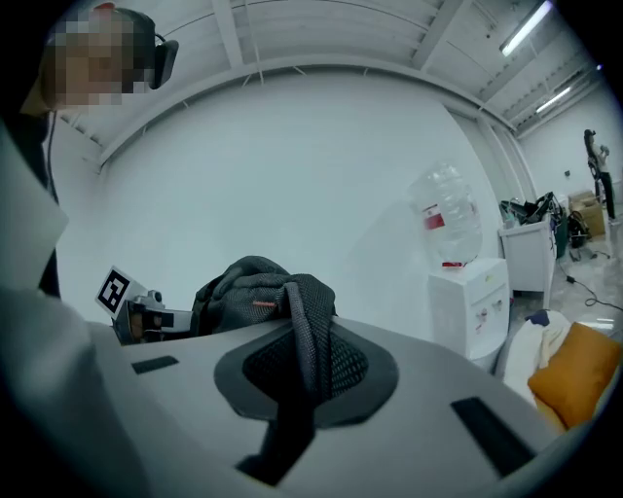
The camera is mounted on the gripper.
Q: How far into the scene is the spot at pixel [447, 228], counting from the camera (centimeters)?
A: About 49.1 cm.
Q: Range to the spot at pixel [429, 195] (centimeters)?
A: 54.5 cm.
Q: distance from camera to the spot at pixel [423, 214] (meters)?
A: Roughly 0.608 m.
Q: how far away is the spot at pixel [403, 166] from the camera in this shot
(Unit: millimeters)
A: It's about 805 mm away.
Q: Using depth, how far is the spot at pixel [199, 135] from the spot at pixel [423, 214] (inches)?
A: That's roughly 60.3 in.
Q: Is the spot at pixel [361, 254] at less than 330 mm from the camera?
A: No.
